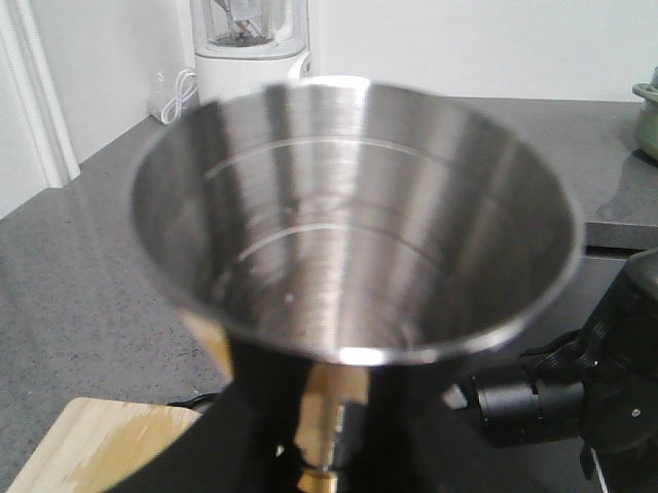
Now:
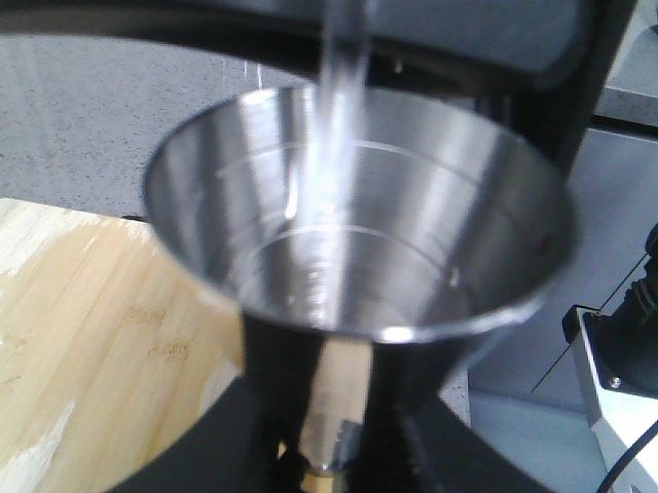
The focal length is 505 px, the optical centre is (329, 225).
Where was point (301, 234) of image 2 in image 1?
moved
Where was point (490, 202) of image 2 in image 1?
moved
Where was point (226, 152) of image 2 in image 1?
moved
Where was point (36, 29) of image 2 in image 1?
moved
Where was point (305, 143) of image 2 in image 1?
moved
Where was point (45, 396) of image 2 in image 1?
out of view
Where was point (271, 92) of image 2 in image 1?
moved
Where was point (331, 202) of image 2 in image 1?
moved
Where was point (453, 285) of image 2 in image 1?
moved
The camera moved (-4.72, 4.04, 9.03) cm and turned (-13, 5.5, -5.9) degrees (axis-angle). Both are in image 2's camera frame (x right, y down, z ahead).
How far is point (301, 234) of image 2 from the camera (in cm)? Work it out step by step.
Same point in image 1: it moved, so can't triangulate
Depth by eye ≈ 11.8 cm
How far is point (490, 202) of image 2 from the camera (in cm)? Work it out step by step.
Same point in image 1: it moved, so can't triangulate
Depth by eye ≈ 9.9 cm
